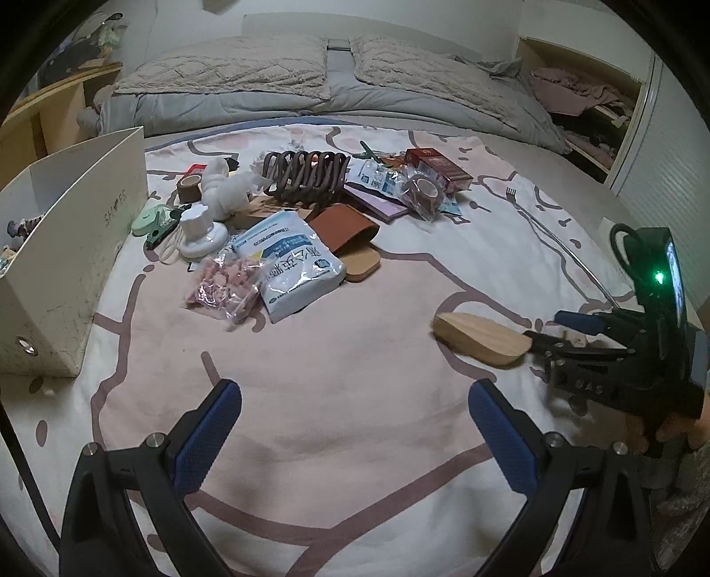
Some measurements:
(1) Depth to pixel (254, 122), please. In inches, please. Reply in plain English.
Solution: The camera is 17.3 in from pixel (254, 122).
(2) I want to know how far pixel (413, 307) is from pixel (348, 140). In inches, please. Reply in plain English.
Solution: The distance is about 14.7 in.
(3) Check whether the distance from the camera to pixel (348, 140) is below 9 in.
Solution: nope
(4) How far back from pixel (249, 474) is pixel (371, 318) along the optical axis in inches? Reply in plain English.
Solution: Around 3.0 in, I think.
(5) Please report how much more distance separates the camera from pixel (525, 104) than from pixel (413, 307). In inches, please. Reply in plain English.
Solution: Roughly 23.3 in.
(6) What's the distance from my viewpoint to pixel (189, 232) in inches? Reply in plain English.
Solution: Looks like 8.0 in.
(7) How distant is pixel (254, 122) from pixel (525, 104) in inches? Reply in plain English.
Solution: roughly 46.5 in
